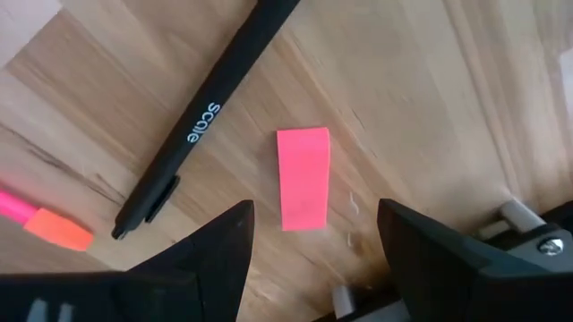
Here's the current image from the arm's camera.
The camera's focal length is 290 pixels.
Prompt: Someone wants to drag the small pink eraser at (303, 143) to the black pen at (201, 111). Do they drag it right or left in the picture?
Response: Left.

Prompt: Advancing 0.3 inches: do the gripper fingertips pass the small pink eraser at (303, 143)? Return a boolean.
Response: False

